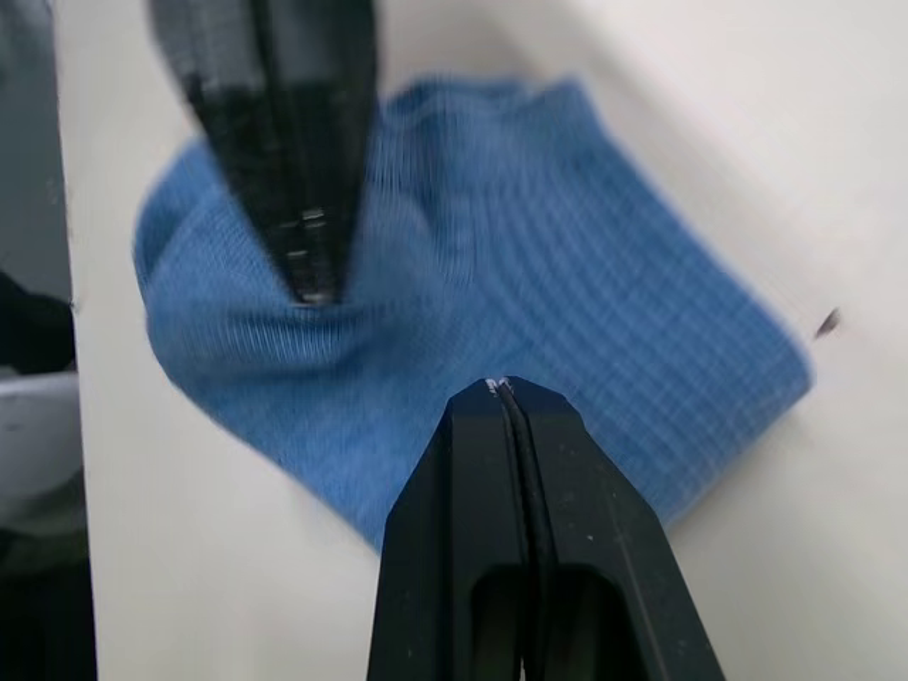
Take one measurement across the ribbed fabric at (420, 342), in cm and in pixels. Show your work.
Physical span ≈ 10.3 cm
Endpoints: (279, 464), (631, 162)
Span in pixels = √((631 − 279)² + (464 − 162)²) = 464 px
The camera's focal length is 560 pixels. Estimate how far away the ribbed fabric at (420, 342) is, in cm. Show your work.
Depth = focal length × physical span / span in pixels = 560 × 10.3 / 464 = 12.4 cm
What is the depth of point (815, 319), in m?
0.120
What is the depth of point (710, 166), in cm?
13.9
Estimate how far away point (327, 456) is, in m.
0.108
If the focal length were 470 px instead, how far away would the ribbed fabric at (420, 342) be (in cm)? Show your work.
Depth = focal length × physical span / span in pixels = 470 × 10.3 / 464 = 10.4 cm
